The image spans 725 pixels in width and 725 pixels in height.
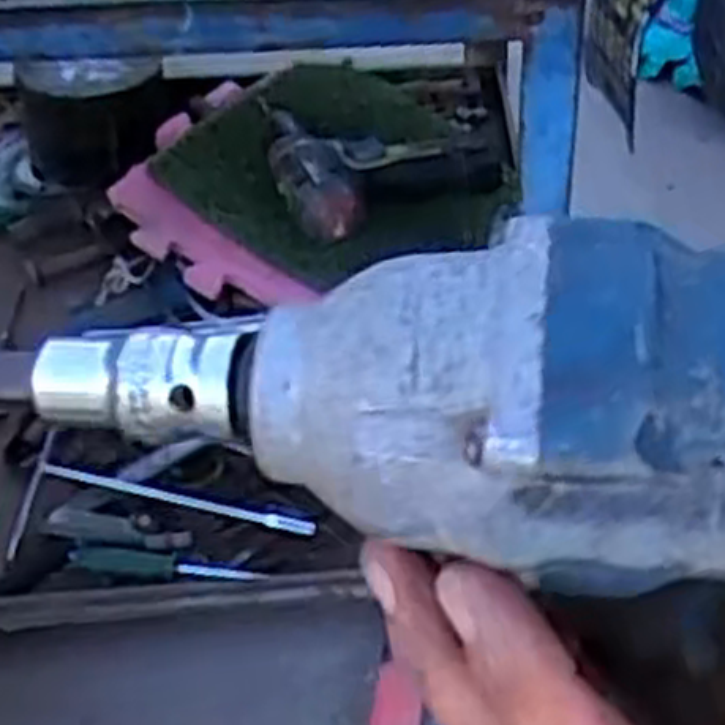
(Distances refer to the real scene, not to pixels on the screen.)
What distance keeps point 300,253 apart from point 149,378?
750 millimetres

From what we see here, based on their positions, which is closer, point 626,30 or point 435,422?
point 435,422

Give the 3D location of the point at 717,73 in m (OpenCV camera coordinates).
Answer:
(0.476, -0.388, 1.618)

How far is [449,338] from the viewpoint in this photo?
0.672 ft

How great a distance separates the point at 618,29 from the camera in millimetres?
1474

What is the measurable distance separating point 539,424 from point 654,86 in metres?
1.670

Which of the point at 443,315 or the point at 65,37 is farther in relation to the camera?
the point at 65,37

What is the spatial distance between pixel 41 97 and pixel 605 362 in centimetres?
93.2

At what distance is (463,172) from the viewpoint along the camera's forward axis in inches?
39.71

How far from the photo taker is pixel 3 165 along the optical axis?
43.91 inches

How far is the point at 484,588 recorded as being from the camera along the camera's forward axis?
0.716ft

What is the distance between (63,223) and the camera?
3.492 feet

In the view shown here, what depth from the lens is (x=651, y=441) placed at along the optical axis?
0.194 metres

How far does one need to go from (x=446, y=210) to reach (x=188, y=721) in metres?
0.514

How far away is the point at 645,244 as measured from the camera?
21.5 cm

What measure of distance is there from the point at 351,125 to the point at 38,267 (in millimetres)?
288

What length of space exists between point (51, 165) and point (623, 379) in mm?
975

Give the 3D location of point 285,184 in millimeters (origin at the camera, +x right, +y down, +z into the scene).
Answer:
(-60, -140, 978)

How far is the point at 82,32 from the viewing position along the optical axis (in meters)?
0.721

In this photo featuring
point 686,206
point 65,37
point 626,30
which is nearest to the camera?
point 65,37

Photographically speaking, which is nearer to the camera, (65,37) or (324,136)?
(65,37)

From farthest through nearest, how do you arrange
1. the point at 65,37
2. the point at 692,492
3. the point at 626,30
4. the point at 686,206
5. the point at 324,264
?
the point at 686,206 > the point at 626,30 > the point at 324,264 > the point at 65,37 > the point at 692,492

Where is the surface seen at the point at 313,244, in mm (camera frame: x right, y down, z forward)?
(-37, -93, 976)
